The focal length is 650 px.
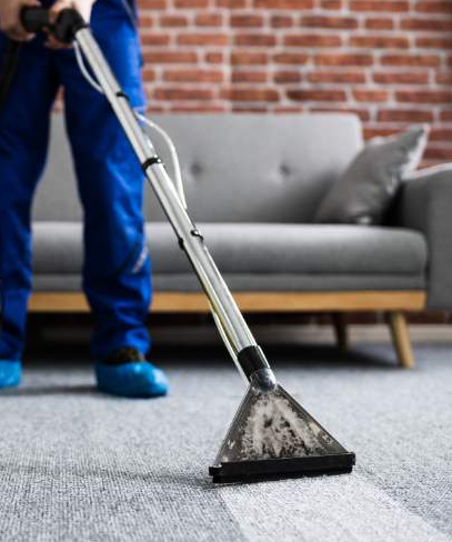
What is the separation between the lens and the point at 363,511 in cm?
66

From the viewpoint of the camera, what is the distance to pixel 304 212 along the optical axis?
7.67ft

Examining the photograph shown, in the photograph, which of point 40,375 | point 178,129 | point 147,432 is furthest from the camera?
point 178,129

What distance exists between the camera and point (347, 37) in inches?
105

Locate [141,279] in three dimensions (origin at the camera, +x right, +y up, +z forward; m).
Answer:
(-0.19, -0.02, 1.42)

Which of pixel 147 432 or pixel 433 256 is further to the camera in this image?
pixel 433 256

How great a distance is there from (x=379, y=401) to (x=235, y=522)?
0.72 meters

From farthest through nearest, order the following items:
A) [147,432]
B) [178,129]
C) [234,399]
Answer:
[178,129] > [234,399] > [147,432]

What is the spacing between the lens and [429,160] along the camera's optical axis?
2.68 metres

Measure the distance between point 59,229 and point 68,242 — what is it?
5 cm

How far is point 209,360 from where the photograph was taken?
202 cm

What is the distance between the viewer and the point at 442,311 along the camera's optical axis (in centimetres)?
267

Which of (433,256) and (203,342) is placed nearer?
(433,256)

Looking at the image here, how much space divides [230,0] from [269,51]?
10.6 inches

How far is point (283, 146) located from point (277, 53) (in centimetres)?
53

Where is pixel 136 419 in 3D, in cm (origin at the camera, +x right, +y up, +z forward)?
(-15, -25, 110)

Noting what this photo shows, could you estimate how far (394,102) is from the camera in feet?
8.77

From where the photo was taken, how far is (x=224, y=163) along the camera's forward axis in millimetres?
2362

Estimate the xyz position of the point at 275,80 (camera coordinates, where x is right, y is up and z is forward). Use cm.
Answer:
(21, 79, 267)

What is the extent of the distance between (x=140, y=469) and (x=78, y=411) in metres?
0.39

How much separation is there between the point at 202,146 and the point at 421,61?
1039 millimetres

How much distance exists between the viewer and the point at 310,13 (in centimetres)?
268

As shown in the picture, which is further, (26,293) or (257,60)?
(257,60)
